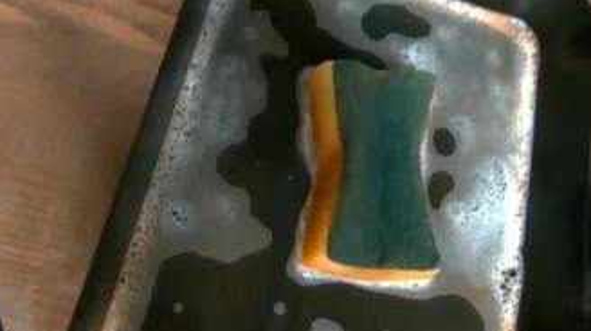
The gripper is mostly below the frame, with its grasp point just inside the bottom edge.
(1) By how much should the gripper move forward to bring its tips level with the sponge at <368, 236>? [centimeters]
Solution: ~11.9 cm
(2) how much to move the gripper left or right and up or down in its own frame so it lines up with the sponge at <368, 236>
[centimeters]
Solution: right 3.6 cm; down 7.2 cm
